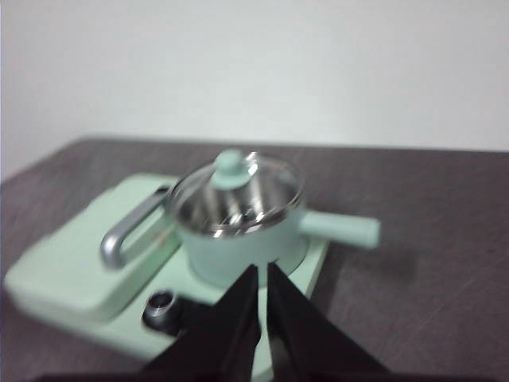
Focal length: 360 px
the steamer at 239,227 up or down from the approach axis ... down
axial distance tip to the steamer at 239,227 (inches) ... 8
